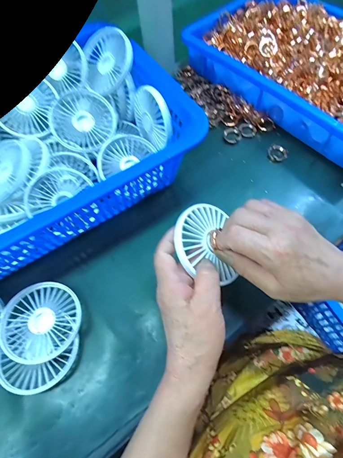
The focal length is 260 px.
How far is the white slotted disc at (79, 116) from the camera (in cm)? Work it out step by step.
Edges: (49, 120), (117, 120)
Physical span ≈ 9.8 cm
Apparent span = 117 − 49 = 68 px
Distance from the camera = focal length × physical span ÷ apparent span = 260 × 9.8 ÷ 68 = 37.5 cm
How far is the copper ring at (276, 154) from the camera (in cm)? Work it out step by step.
Edges: (267, 153), (288, 153)
Physical span ≈ 3.2 cm
Apparent span = 288 − 267 = 21 px
Distance from the camera = focal length × physical span ÷ apparent span = 260 × 3.2 ÷ 21 = 39.6 cm
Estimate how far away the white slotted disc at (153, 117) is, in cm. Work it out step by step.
Edges: (142, 85), (162, 149)
Physical span ≈ 9.1 cm
Apparent span = √((162 − 142)² + (149 − 85)²) = 67 px
Distance from the camera = focal length × physical span ÷ apparent span = 260 × 9.1 ÷ 67 = 35.3 cm
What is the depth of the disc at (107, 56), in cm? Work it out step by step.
Edges: (106, 26), (106, 96)
Physical span ≈ 9.9 cm
Apparent span = 96 − 26 = 70 px
Distance from the camera = focal length × physical span ÷ apparent span = 260 × 9.9 ÷ 70 = 36.8 cm
